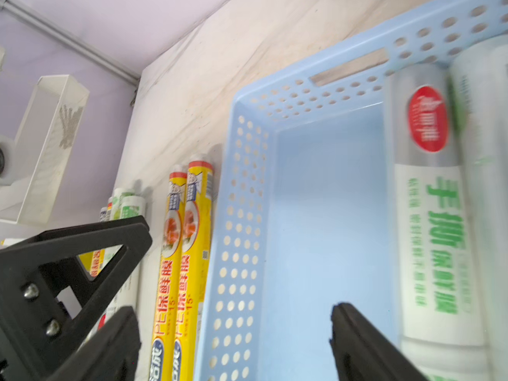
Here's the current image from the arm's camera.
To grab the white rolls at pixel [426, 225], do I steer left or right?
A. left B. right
B

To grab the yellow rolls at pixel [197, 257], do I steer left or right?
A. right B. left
B

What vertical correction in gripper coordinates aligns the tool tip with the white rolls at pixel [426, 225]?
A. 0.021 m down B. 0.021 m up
A

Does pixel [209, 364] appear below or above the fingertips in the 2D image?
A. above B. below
B

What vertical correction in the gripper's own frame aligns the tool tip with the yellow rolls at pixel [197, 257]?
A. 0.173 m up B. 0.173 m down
B

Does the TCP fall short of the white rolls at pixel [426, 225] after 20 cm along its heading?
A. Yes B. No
B

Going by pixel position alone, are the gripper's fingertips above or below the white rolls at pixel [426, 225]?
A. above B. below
B

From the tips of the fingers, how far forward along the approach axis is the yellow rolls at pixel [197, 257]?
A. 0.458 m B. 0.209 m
B

